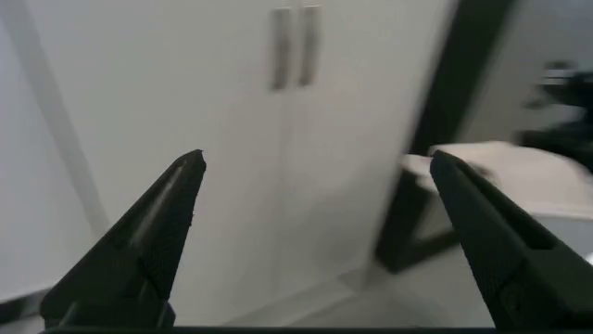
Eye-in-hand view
the surface at (388, 292) depth:
74.3 centimetres
measured depth of the surface at (360, 317):
68.3 centimetres
the surface at (360, 317) / the surface at (388, 292) distance:
10.7 centimetres
the surface at (404, 300) depth from viewpoint:
73.1 centimetres
